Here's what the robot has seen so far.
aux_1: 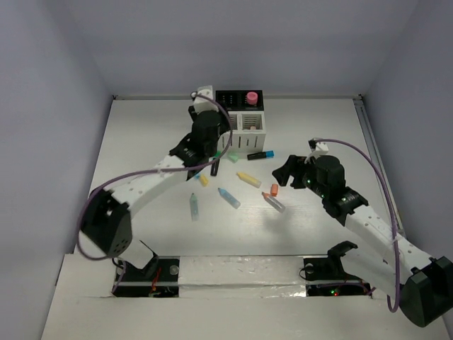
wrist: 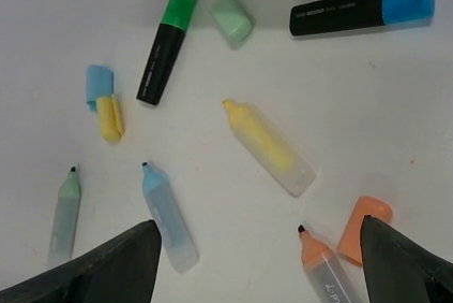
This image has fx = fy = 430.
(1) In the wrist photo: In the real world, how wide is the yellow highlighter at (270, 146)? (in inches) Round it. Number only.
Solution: 1
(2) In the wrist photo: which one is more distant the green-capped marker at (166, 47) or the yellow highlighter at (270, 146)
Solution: green-capped marker
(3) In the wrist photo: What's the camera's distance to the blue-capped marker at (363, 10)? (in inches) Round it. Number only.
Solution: 12
